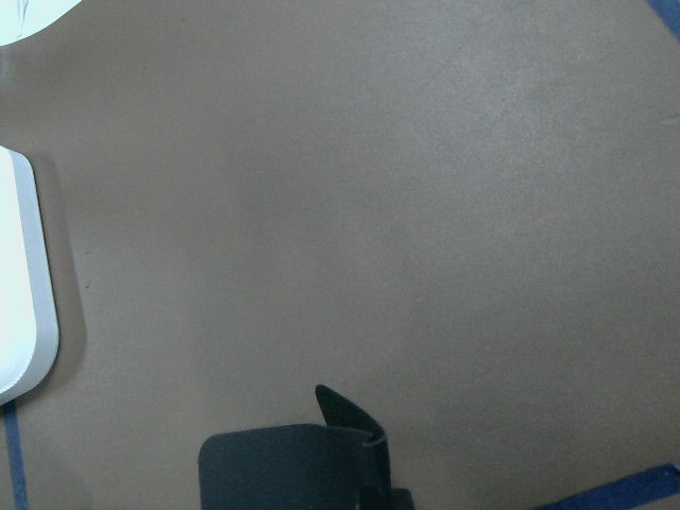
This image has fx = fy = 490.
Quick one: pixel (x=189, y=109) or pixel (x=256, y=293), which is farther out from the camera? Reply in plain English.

Pixel (x=189, y=109) sits farther back.

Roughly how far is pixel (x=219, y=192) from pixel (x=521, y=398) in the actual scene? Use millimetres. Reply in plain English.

The distance is about 181 mm.

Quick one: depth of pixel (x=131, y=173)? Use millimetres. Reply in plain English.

Looks like 294 mm.

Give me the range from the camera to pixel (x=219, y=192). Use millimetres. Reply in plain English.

Around 268 mm.

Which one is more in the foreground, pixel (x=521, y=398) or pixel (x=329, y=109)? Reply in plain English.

The closer one is pixel (x=521, y=398).

